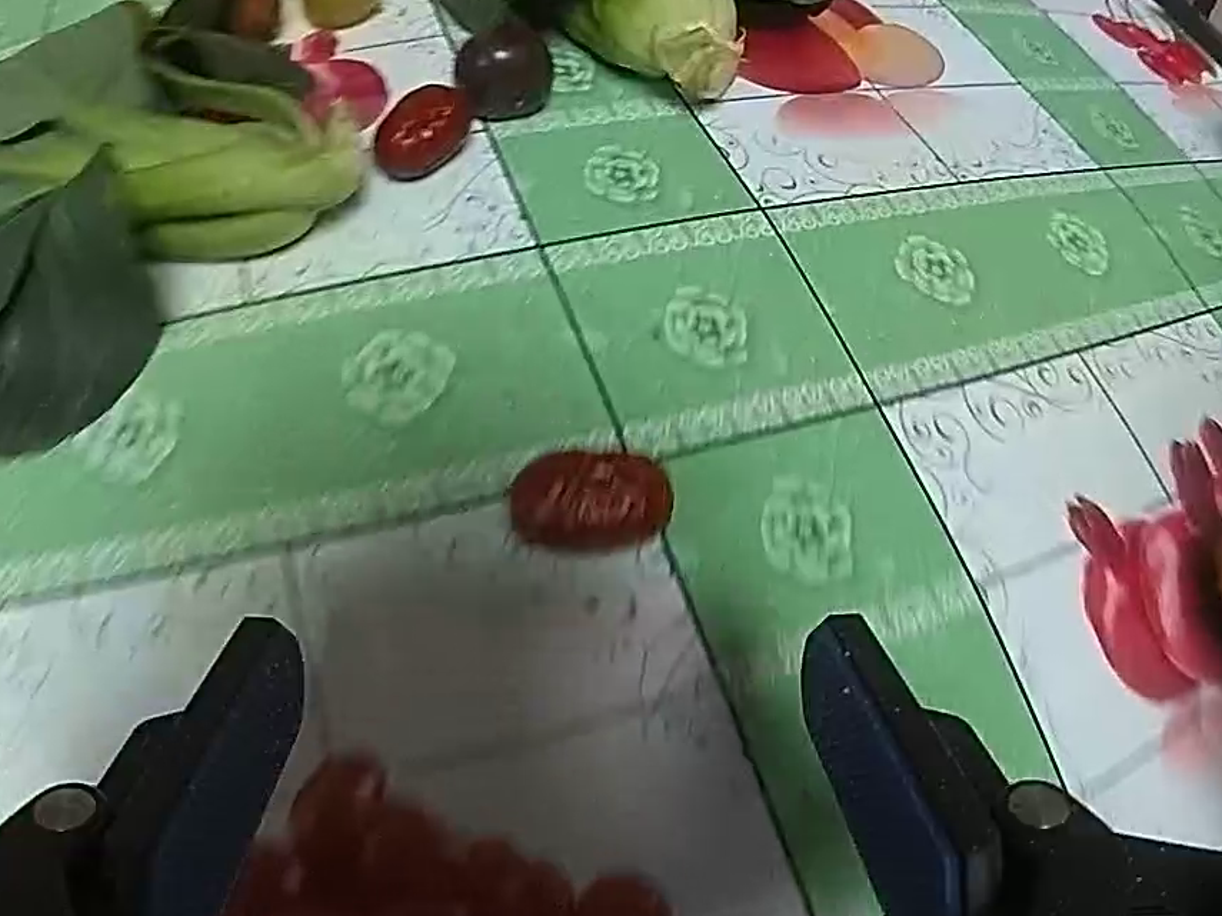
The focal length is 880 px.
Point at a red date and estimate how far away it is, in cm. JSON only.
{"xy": [573, 498], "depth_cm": 16.6}
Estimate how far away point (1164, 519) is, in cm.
17.2
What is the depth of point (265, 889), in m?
0.123
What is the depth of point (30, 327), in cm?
16.7
